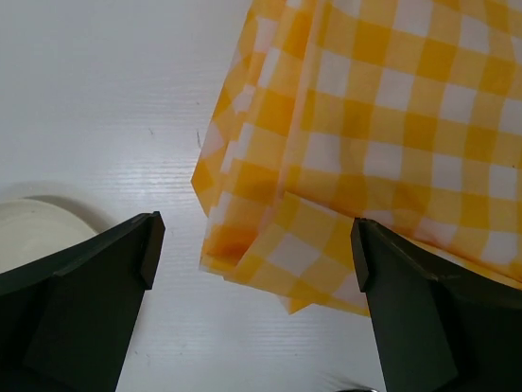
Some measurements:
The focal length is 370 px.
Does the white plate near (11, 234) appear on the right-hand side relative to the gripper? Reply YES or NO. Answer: NO
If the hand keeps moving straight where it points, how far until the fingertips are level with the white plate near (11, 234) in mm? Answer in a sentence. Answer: Projected onto the approach axis, the distance from the fingertips to the white plate near (11, 234) comes to 110 mm.
